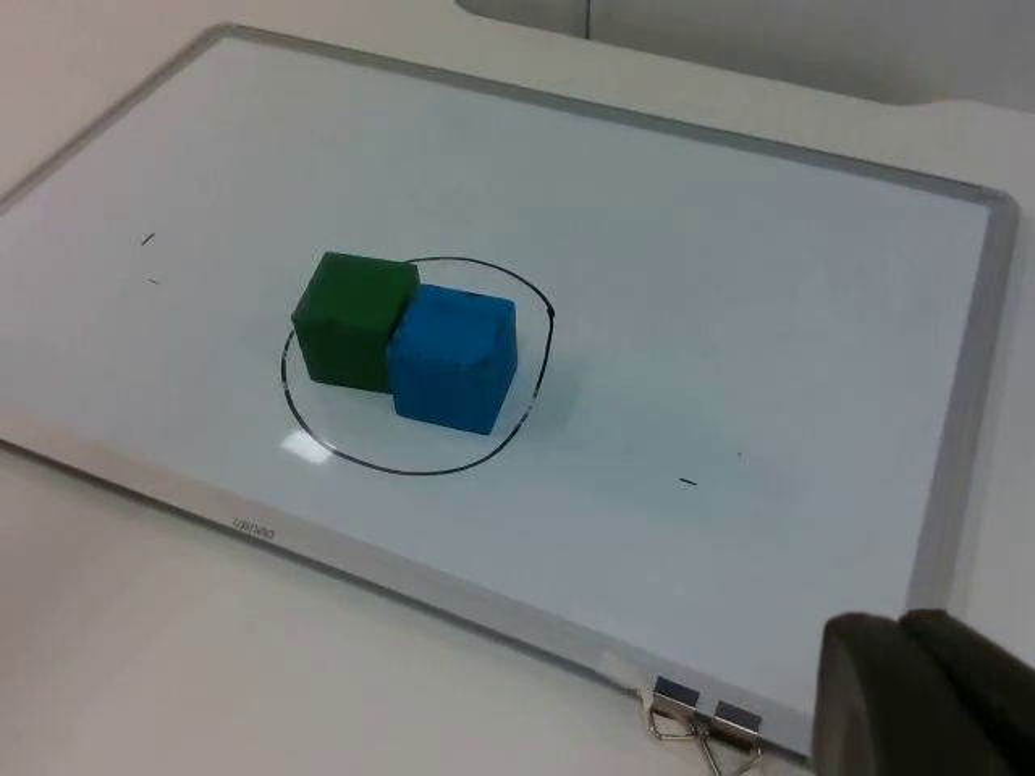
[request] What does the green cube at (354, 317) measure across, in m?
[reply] Around 0.050 meters.
